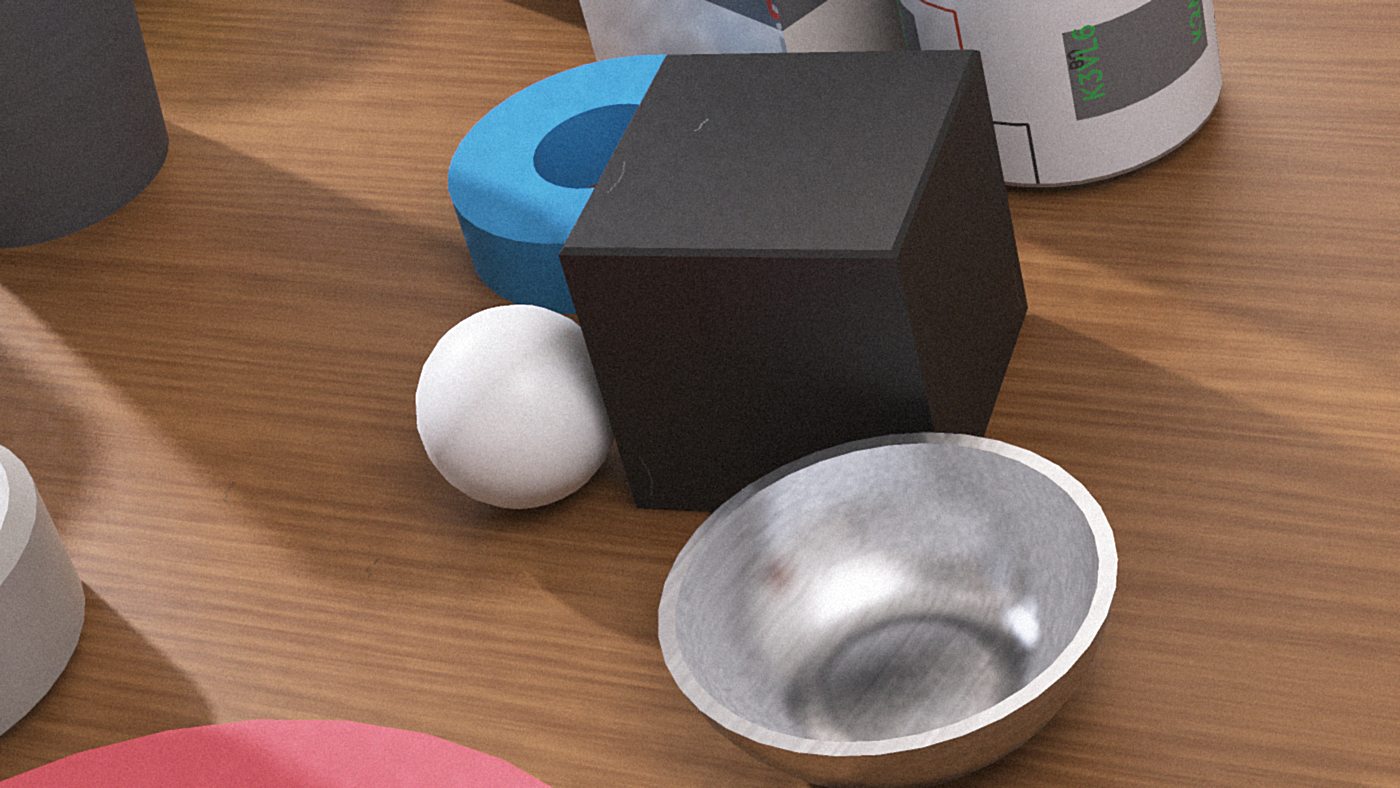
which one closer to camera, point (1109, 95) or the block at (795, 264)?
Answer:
block at (795, 264)
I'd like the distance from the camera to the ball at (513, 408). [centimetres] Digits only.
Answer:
54.4
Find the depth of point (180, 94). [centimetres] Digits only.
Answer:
72.9
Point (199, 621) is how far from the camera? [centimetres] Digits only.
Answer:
56.6
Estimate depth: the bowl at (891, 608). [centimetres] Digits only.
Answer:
52.0
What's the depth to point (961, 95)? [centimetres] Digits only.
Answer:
53.5
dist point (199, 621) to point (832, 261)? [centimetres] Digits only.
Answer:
15.2
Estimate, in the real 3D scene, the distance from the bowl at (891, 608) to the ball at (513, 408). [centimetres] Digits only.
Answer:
8.2
